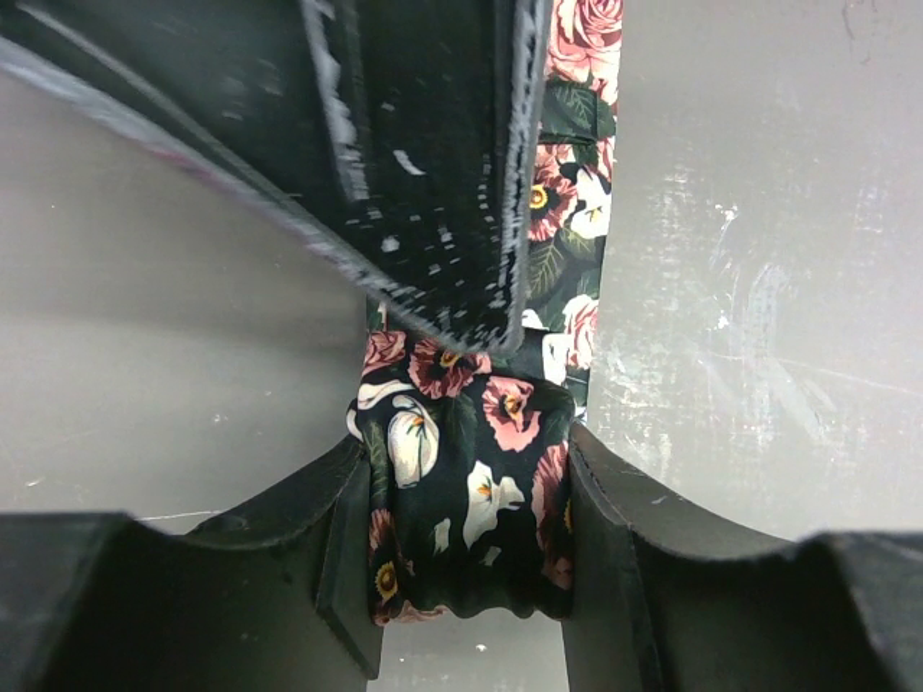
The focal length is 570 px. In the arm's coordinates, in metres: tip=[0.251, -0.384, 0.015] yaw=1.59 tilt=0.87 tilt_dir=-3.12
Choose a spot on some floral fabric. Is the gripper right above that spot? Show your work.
Floral fabric: at (463, 431)
Going straight down, the gripper lands at: (472, 419)
Offset right in the picture ~ -0.001 m
Offset up in the picture ~ 0.003 m
Picture right, in the arm's axes = (cos(yaw), sin(yaw)) = (cos(1.59), sin(1.59)) = (-0.019, 1.000)
Picture up, in the arm's axes = (-sin(yaw), cos(yaw)) = (-1.000, -0.019)
Move = offset right * picture right + offset up * picture up = -0.001 * (-0.019, 1.000) + 0.003 * (-1.000, -0.019) = (-0.003, -0.001) m
Target = tip + move = (0.251, -0.384) + (-0.003, -0.001) = (0.248, -0.385) m
Distance to move = sqrt((-0.003)**2 + (-0.001)**2) = 0.003 m
Lined up (within 0.02 m)? 0.003 < 0.02, so yes
